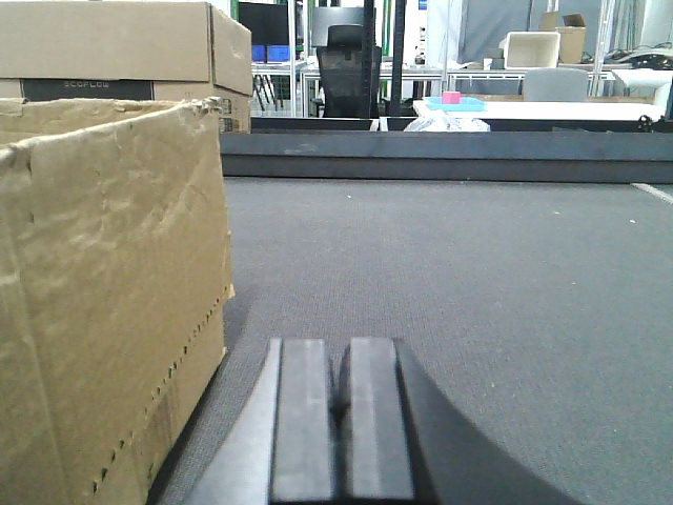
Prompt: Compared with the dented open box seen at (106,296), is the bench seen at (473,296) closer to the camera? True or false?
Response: false

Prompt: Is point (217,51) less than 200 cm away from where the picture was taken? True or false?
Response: true

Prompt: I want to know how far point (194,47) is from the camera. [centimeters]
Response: 90.8 cm

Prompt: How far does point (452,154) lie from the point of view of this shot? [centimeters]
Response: 93.1 cm

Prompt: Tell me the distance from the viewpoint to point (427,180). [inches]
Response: 36.6 in

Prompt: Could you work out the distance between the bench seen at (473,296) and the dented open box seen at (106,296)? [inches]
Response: 14.3 in

